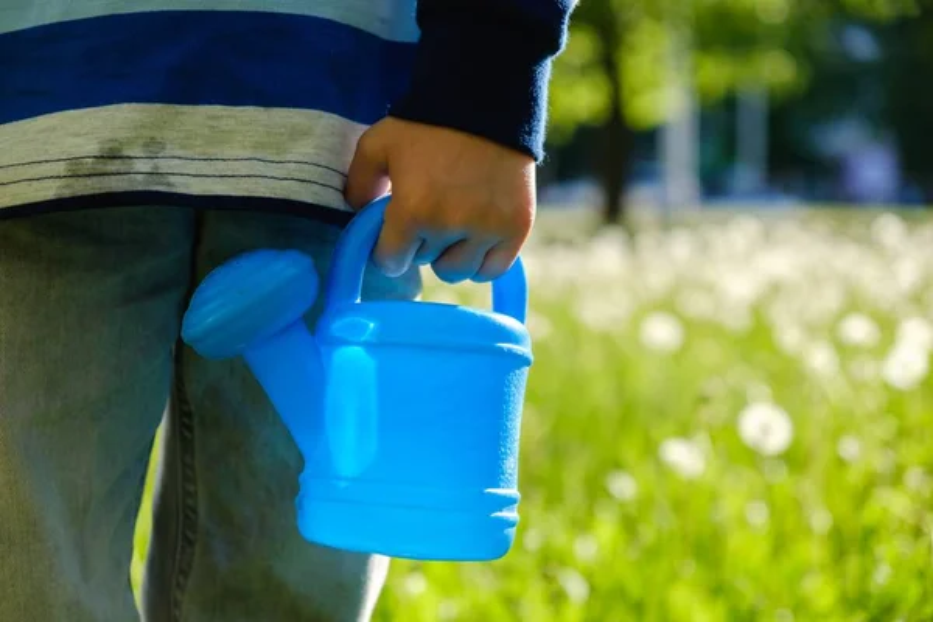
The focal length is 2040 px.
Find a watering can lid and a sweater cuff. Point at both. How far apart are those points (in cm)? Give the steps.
Watering can lid: at (423, 327), depth ≈ 88.7 cm
Sweater cuff: at (481, 84), depth ≈ 92.5 cm
Difference in the image plane ≈ 11.3 cm
Depth difference = 92.5 - 88.7 = 3.8 cm
Total distance = √(difference in the image plane² + depth difference²) = √(11.3² + 3.8²) = 11.9 cm
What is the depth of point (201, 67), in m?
0.95
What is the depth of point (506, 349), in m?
0.91
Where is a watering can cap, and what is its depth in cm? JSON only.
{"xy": [249, 300], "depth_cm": 90.2}
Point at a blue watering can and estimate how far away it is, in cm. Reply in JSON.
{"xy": [381, 398], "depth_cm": 89.2}
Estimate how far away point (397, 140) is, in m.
0.93
